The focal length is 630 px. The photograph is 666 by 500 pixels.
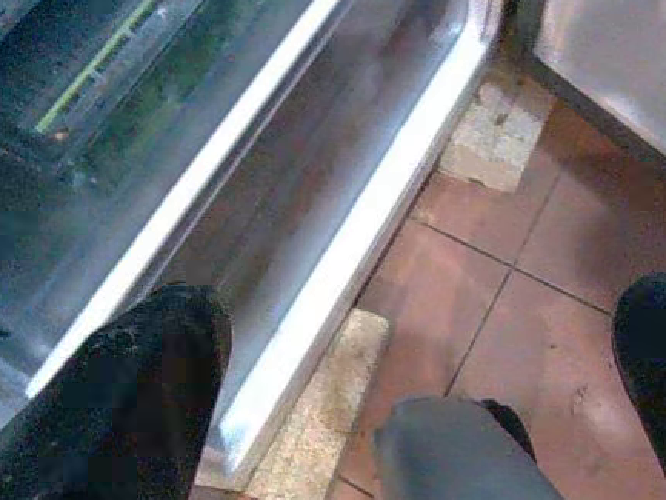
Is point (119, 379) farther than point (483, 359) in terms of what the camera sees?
No

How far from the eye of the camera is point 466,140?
27.53 inches

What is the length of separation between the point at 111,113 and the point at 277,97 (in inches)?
3.26

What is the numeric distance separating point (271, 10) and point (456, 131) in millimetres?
387

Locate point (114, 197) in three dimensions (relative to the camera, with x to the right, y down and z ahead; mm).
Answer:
(-103, -24, 311)

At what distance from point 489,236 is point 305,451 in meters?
0.316

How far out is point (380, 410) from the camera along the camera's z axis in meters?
0.650

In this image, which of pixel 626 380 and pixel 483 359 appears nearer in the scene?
pixel 626 380

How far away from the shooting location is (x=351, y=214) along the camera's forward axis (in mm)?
588

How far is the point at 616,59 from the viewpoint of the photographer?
55.2cm

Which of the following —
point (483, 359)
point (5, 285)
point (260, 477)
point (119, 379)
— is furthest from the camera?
point (483, 359)

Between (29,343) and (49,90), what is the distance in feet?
0.423

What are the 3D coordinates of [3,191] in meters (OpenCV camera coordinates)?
(-0.155, -0.027, 0.314)

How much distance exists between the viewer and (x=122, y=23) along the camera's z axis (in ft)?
1.135

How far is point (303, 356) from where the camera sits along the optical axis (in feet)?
1.795

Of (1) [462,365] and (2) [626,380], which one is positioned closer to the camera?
(2) [626,380]

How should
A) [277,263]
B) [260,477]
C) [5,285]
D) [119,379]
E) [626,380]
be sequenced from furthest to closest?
[260,477] → [277,263] → [5,285] → [626,380] → [119,379]

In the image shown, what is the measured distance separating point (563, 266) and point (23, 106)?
55.3cm

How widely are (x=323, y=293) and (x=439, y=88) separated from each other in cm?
24.2

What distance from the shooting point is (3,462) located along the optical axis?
0.204 ft

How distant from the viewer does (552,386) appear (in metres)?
0.641

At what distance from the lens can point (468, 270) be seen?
69.6cm

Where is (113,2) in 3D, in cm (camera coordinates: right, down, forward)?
(-11.5, -13.0, 35.0)
